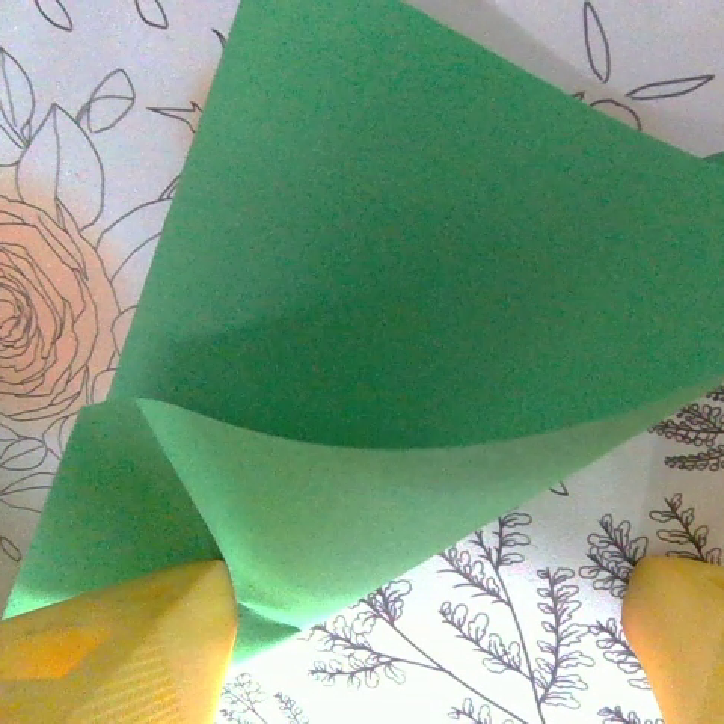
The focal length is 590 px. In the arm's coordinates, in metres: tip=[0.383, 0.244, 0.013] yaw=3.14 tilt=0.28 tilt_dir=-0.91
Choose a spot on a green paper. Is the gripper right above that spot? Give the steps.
Green paper: at (435, 282)
Going straight down, the gripper lands at: (444, 577)
Gap right in the image ≈ 0.001 m
Gap up in the image ≈ 0.048 m
Image right, in the arm's axes = (cos(yaw), sin(yaw)) = (cos(3.14), sin(3.14)) = (-1.000, 0.002)
Image up, in the arm's axes = (-sin(yaw), cos(yaw)) = (-0.002, -1.000)
Move = gap right × image right + gap up × image up = 0.001 × (-1.000, 0.002) + 0.048 × (-0.002, -1.000) = (-0.001, -0.048) m
New position = tip + move = (0.383, 0.244) + (-0.001, -0.048) = (0.382, 0.196) m
Length of the move = √((-0.001)² + (-0.048)²) = 0.048 m
Lined up (within 0.02 m)? 0.048 ≥ 0.02, so no
